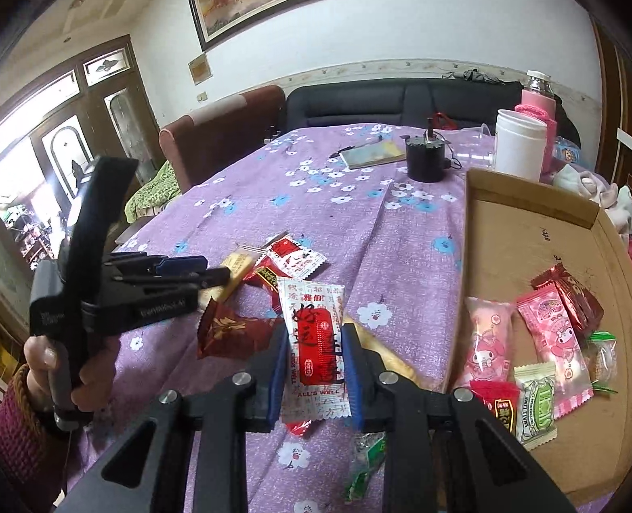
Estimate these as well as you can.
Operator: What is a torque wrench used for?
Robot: It is used to tighten bolts or nuts to a specific torque.
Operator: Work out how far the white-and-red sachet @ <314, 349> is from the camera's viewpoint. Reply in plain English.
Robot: Depth: 0.108 metres.
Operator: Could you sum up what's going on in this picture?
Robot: A gripper holds a small packet over a cloth-covered table scattered with other wrapped packets, next to a cardboard tray holding more of them.
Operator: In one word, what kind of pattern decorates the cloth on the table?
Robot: Floral
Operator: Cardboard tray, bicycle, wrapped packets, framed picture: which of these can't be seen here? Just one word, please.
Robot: Bicycle
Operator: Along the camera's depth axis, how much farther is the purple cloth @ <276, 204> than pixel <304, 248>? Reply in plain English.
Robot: Around 0.093 metres deeper.
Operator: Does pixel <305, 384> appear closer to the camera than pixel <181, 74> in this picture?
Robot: yes
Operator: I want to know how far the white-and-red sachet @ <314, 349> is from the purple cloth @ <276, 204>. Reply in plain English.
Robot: I get 0.259 metres.
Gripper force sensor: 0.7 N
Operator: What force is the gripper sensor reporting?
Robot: The gripper sensor is reporting 0.7 N.
